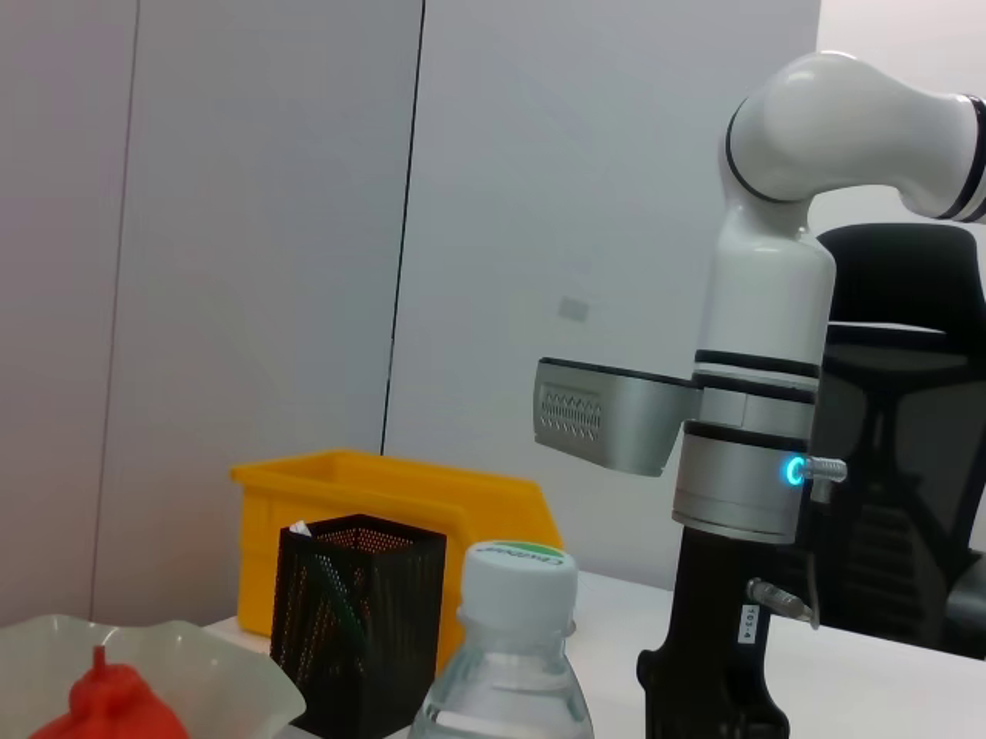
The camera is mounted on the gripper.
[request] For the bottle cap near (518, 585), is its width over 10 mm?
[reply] Yes.
